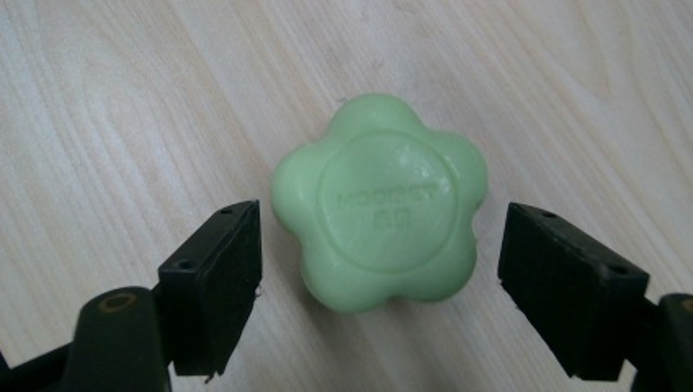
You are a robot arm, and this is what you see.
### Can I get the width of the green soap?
5.8 centimetres.

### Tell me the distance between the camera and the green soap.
9.6 centimetres.

